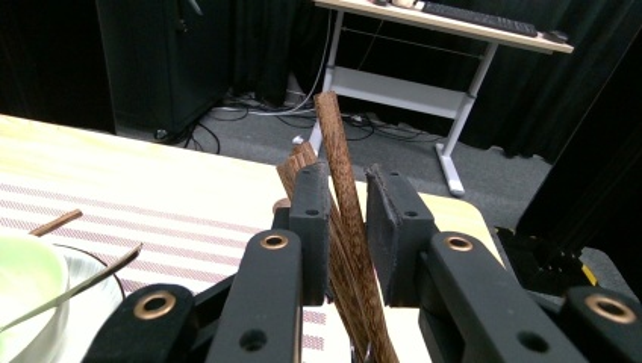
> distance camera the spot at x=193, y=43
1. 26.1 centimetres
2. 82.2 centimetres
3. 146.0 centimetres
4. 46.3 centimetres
3.
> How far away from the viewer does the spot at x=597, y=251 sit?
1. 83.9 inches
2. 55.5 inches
2.
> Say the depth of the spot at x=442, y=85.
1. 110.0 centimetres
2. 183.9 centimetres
2.
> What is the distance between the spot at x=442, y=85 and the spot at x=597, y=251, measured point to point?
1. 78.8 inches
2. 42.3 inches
2.
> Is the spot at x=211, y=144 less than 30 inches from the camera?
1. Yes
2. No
2.
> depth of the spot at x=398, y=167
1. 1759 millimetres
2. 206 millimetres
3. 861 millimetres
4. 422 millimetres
1.
